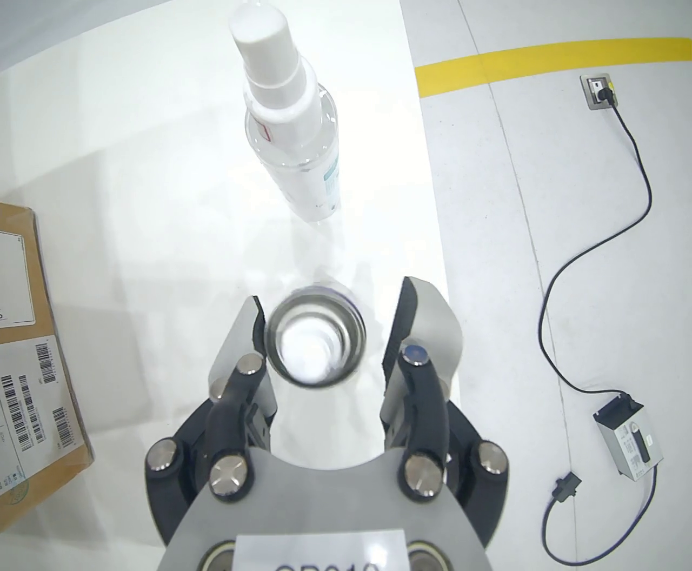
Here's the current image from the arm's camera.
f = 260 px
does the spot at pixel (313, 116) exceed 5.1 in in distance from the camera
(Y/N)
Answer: N
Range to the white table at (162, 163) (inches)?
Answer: 8.0 in
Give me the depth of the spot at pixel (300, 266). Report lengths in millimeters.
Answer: 205 mm
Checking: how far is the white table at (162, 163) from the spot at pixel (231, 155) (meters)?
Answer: 0.057 m
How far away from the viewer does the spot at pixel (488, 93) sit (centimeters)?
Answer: 71.8 cm
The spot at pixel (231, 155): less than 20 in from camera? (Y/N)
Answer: Y
